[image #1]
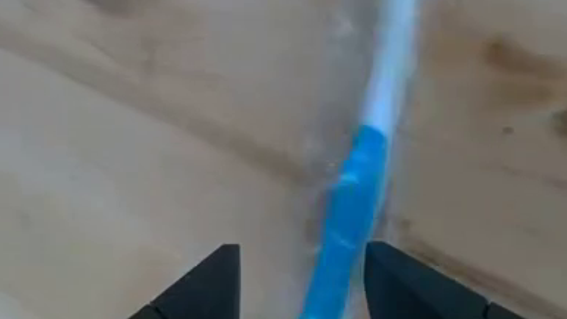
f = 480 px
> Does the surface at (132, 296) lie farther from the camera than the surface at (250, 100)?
yep
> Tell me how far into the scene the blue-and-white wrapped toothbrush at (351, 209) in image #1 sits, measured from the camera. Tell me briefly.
It's roughly 12.1 cm from the lens.
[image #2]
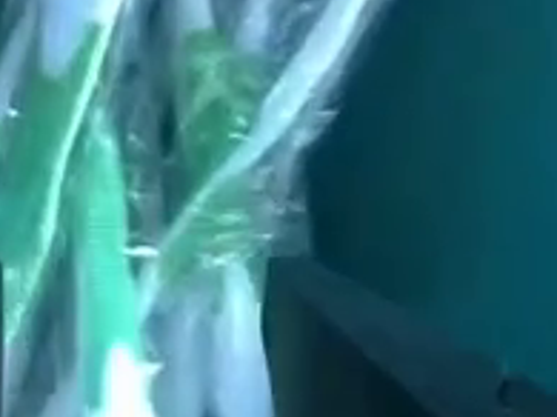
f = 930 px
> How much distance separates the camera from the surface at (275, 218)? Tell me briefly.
About 18.7 cm from the camera.
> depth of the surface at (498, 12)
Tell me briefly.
Roughly 18.1 cm.
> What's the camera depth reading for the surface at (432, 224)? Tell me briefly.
Looks like 19.9 cm.
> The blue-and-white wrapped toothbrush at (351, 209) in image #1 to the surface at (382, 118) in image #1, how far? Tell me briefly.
Best guess: 2.4 cm.
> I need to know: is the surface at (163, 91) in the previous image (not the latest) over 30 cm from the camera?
nope
